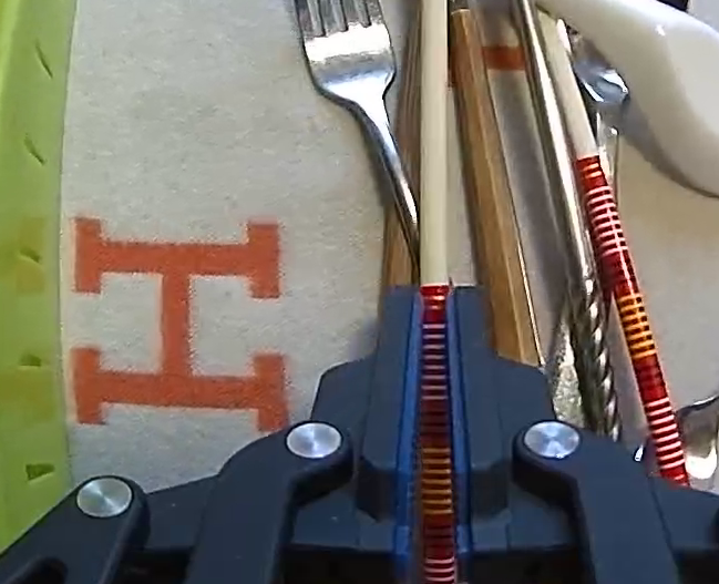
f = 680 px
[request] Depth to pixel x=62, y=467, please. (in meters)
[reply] 0.130
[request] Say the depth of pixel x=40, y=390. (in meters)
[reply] 0.123
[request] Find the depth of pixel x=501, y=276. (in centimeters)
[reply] 14.4
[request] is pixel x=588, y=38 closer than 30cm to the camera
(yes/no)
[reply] yes
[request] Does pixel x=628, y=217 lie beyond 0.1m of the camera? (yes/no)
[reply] yes
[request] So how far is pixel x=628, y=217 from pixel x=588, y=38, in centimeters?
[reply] 4.5
